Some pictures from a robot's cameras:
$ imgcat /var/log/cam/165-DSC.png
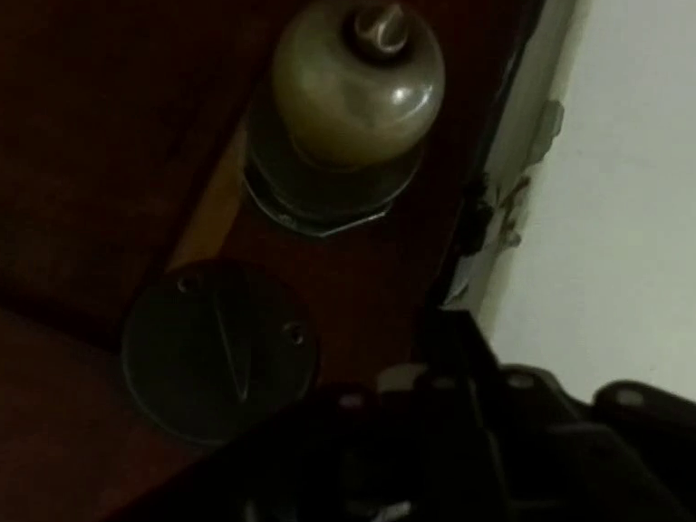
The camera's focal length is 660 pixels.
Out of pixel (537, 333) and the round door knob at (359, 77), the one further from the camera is pixel (537, 333).
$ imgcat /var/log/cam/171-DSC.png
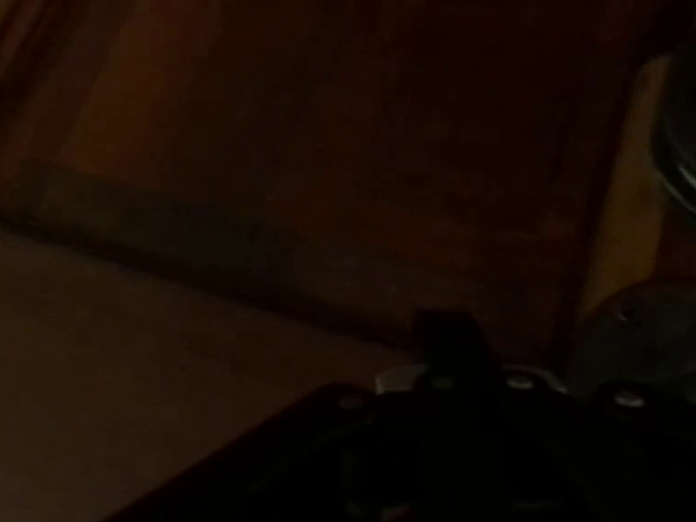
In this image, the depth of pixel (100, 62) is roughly 12.1 in.
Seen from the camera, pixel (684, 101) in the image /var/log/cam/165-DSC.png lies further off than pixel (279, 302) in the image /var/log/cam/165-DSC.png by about 1.5 in.
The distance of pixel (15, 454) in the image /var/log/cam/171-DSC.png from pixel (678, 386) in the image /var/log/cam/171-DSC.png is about 8.4 in.
